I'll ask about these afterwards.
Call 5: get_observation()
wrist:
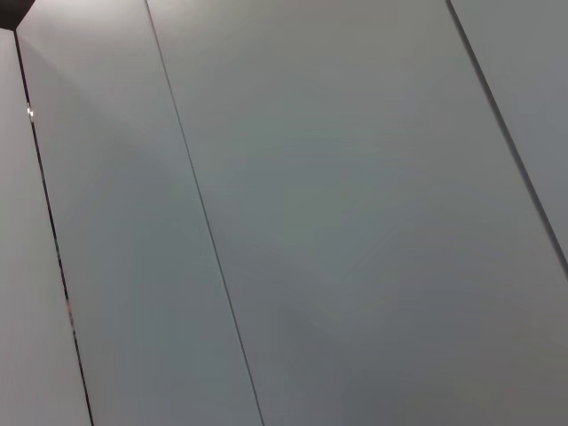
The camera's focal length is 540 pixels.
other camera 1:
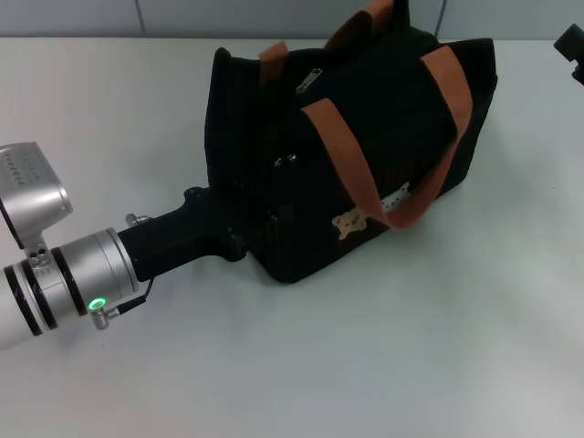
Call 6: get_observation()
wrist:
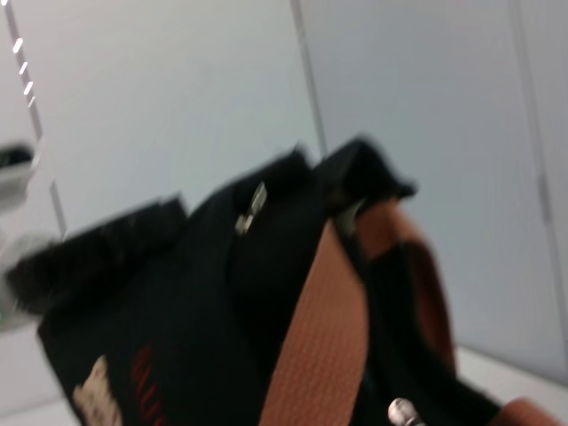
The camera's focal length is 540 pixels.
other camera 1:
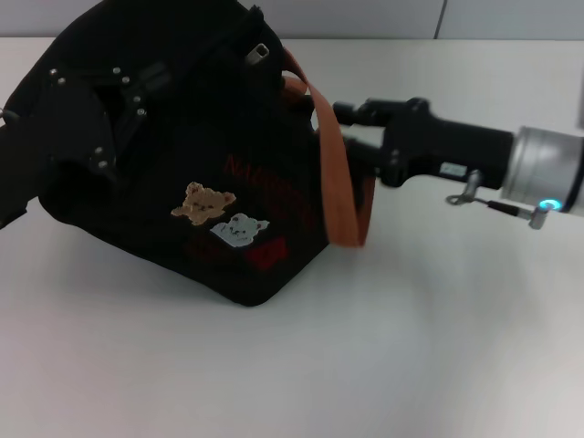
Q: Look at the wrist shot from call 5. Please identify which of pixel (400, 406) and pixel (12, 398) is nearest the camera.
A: The closer one is pixel (400, 406).
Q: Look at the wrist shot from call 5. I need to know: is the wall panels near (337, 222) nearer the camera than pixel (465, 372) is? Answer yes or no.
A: no
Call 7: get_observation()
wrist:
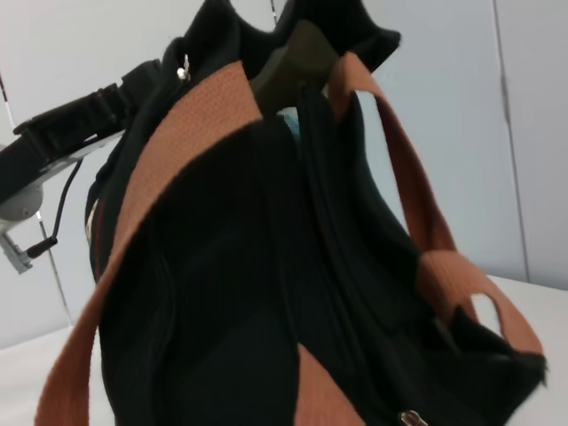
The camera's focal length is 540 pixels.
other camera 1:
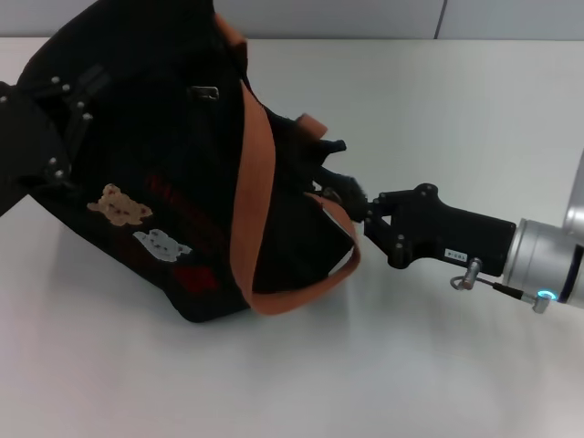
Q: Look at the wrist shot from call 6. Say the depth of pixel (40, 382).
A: Depth: 704 millimetres.
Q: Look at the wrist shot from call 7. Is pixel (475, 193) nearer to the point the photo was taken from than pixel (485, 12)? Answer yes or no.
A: no
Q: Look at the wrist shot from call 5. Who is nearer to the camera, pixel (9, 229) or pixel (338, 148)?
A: It looks like pixel (338, 148) is nearer.
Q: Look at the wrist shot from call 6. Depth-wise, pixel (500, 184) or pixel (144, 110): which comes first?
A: It looks like pixel (500, 184) is nearer.
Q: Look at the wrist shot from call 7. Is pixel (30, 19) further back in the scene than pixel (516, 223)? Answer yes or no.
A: yes
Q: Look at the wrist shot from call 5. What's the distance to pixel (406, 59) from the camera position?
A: Depth: 495 millimetres.
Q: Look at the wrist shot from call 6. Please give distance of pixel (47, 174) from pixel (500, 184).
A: approx 548 millimetres
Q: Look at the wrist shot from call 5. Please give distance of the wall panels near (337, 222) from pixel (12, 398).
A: About 604 millimetres apart.
